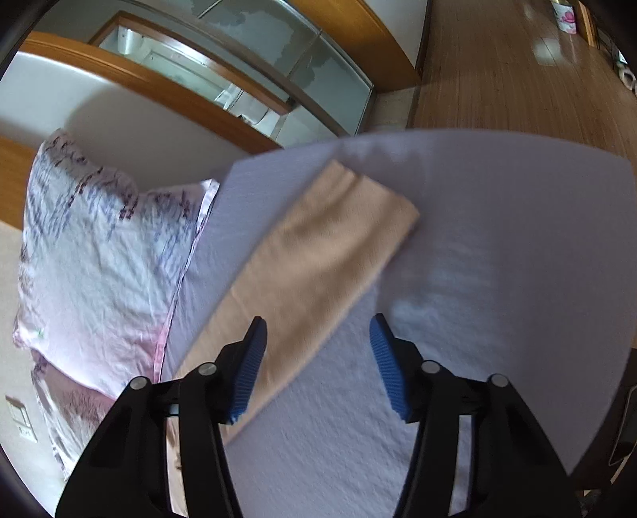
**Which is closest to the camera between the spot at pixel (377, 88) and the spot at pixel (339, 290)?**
The spot at pixel (339, 290), I think.

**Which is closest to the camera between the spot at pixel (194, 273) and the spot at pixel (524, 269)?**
The spot at pixel (524, 269), I think.

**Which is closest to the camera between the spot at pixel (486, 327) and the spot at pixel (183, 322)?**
The spot at pixel (486, 327), I think.

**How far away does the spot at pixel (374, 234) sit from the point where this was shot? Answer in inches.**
Roughly 6.0 inches from the viewpoint.

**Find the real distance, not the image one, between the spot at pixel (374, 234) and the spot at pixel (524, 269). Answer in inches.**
3.7 inches or so.

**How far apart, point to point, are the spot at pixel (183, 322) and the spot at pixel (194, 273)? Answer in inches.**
Around 3.2 inches, point to point.

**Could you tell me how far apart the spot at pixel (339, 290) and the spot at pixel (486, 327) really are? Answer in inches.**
I get 3.8 inches.

